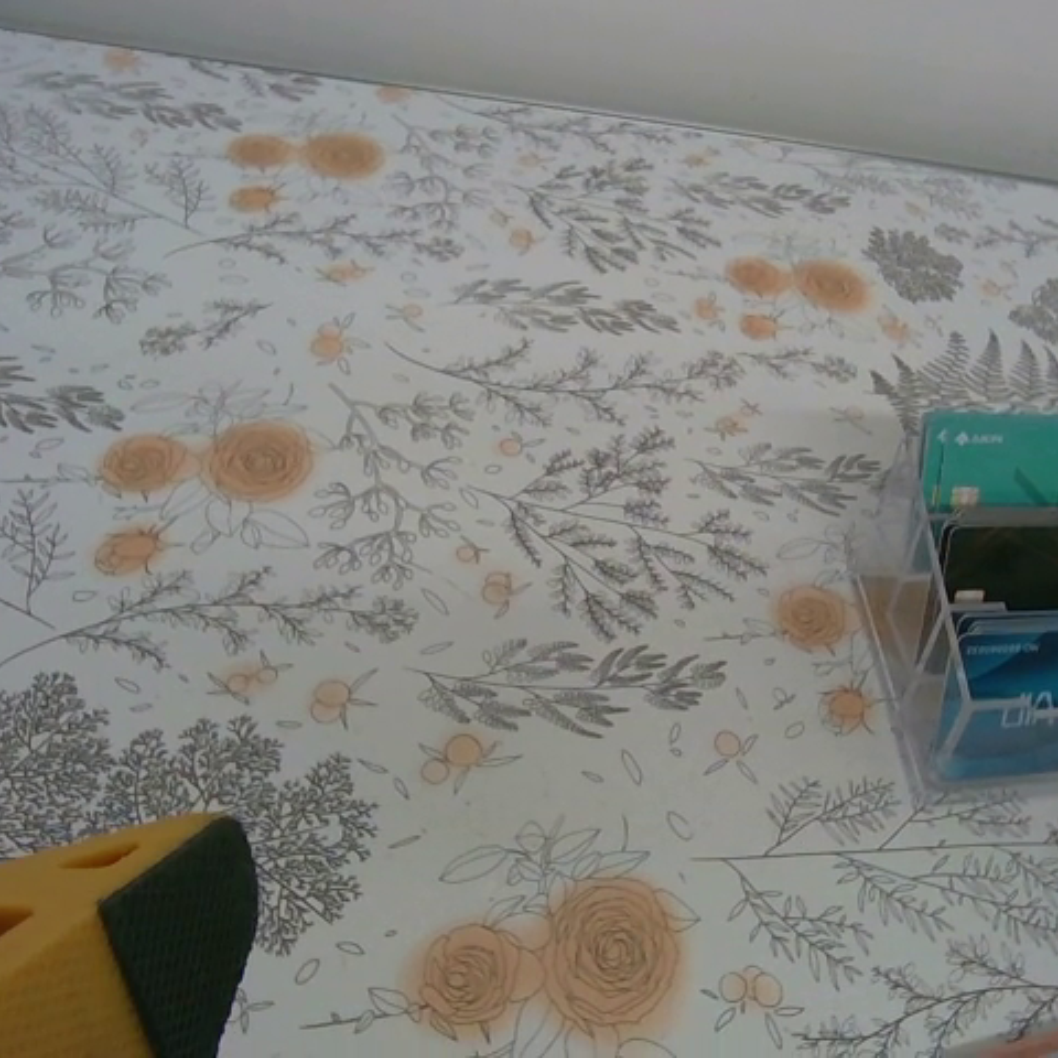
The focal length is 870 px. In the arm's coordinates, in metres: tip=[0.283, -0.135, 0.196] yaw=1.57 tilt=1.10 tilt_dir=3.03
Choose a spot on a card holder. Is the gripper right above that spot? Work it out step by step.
Card holder: at (964, 739)
Spot straight below the gripper: (543, 1054)
Offset right in the image ≈ 0.132 m
Offset up in the image ≈ 0.089 m
Image right, in the arm's axes = (cos(yaw), sin(yaw)) = (cos(1.57), sin(1.57)) = (0.001, 1.000)
Image up, in the arm's axes = (-sin(yaw), cos(yaw)) = (-1.000, 0.001)
Move = offset right · image right + offset up · image up = 0.132 · (0.001, 1.000) + 0.089 · (-1.000, 0.001) = (-0.089, 0.132) m
Target = tip + move = (0.283, -0.135) + (-0.089, 0.132) = (0.194, -0.003) m
Length of the move = √((-0.089)² + 0.132²) = 0.159 m
Lined up (within 0.02 m)? 0.159 ≥ 0.02, so no
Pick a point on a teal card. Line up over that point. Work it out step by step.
Teal card: at (984, 457)
Spot straight below the gripper: (543, 1054)
Offset right in the image ≈ 0.142 m
Offset up in the image ≈ 0.180 m
Image right, in the arm's axes = (cos(yaw), sin(yaw)) = (cos(1.57), sin(1.57)) = (0.001, 1.000)
Image up, in the arm's axes = (-sin(yaw), cos(yaw)) = (-1.000, 0.001)
Move = offset right · image right + offset up · image up = 0.142 · (0.001, 1.000) + 0.180 · (-1.000, 0.001) = (-0.180, 0.142) m
Target = tip + move = (0.283, -0.135) + (-0.180, 0.142) = (0.103, 0.007) m
Length of the move = √((-0.180)² + 0.142²) = 0.229 m
Lined up to begin with (within 0.02 m)? 0.229 ≥ 0.02, so no
